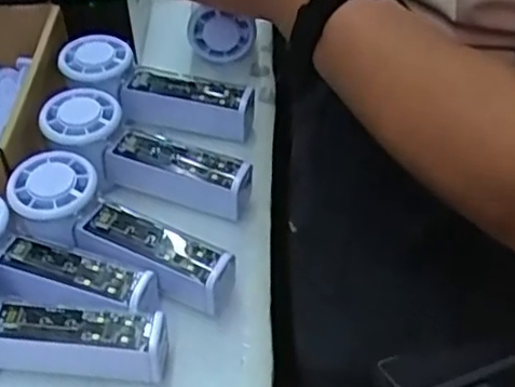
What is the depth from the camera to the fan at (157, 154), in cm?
50.7
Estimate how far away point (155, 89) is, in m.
0.536
